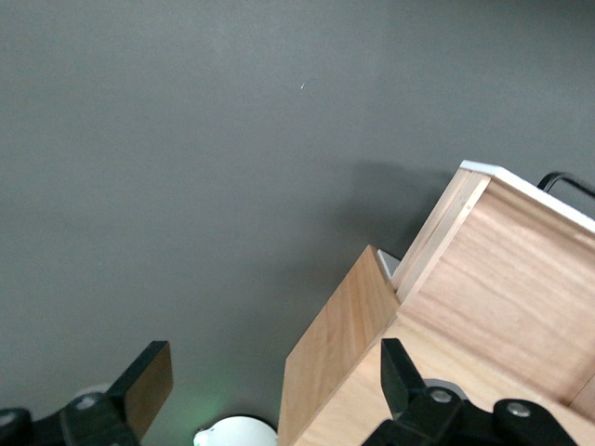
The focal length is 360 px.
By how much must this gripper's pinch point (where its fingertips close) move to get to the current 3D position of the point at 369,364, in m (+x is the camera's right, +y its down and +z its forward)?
(0.084, 0.084, 0.216)

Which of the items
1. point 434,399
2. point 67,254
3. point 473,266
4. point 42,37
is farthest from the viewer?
point 67,254

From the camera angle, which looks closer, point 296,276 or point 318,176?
point 318,176

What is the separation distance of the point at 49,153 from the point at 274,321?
43.8 centimetres

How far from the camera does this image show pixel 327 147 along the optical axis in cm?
52.0

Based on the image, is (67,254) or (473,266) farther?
(67,254)

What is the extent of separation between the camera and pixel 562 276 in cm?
45.0

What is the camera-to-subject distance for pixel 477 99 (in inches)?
19.33

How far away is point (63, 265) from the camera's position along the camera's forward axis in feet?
1.96

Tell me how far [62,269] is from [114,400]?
59.5cm

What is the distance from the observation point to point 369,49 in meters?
0.48

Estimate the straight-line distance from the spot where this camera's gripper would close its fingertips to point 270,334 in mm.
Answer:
476

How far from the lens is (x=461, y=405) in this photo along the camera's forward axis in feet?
0.34

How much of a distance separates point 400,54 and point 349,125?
113 millimetres

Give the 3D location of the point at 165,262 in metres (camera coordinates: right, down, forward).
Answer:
(-0.220, 0.058, 0.587)

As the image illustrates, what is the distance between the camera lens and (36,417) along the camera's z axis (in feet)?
2.32

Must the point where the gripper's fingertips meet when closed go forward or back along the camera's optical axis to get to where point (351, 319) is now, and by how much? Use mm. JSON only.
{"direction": "forward", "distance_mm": 301}

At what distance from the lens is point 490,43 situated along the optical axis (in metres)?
0.47

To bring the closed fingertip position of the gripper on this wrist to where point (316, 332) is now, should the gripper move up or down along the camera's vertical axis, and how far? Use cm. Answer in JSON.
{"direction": "down", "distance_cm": 10.3}

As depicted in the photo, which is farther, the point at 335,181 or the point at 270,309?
the point at 270,309

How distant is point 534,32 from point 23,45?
685 millimetres

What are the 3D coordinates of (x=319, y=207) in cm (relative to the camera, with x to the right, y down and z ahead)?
(2.9, -2.9, 54.8)

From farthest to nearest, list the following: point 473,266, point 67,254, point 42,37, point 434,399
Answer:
point 67,254 → point 42,37 → point 473,266 → point 434,399

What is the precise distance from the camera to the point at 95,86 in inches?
19.97

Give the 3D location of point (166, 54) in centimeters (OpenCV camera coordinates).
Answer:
(-18.3, -23.7, 49.0)

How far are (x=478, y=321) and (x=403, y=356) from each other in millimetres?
392

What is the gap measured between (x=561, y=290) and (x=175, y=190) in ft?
1.80
